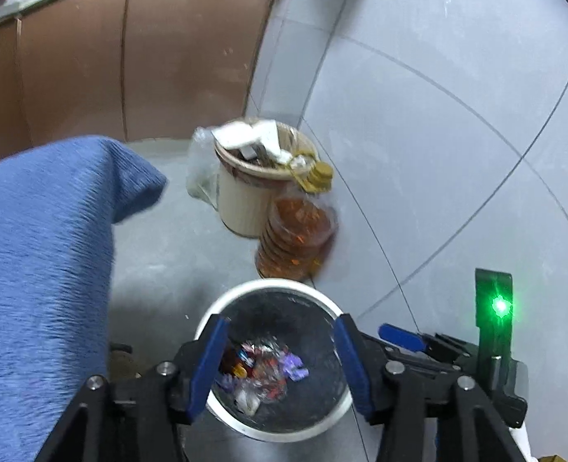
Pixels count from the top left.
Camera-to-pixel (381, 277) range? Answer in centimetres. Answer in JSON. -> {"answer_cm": 45.1}
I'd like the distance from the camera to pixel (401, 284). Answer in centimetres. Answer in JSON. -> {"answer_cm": 40.1}
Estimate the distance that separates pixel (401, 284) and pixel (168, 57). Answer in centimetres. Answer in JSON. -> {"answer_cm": 89.3}
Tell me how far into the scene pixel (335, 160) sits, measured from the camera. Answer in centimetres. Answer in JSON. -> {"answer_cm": 59.4}
